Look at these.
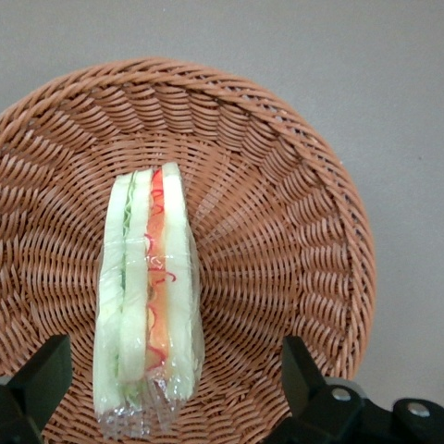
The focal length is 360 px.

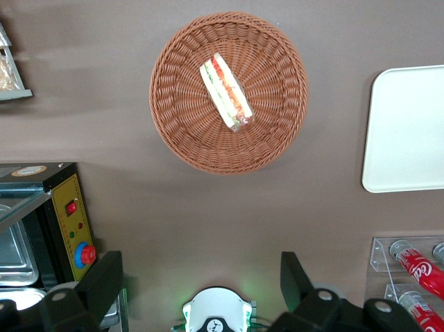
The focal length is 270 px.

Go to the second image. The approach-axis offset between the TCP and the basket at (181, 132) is 40.7 cm.
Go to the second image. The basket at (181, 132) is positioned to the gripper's left.
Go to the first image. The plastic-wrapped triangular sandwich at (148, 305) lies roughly 2.9 cm from the fingertips.
